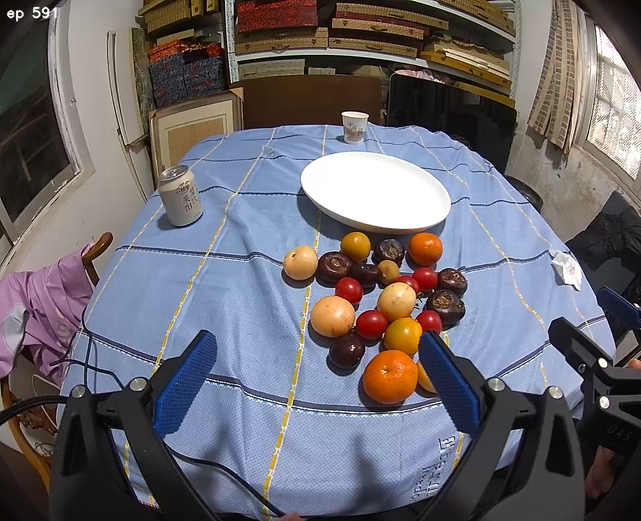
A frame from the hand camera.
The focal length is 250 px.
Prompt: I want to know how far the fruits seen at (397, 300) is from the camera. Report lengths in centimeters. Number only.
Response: 23

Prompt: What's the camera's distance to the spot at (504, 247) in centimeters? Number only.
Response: 33

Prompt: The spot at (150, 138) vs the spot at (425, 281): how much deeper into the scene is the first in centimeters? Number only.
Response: 92

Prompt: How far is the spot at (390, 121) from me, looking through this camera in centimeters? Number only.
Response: 125

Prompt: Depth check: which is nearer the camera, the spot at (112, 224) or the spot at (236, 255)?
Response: spot at (236, 255)

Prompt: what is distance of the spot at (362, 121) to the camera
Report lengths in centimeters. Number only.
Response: 57

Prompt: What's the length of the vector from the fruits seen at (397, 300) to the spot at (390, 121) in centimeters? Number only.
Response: 140

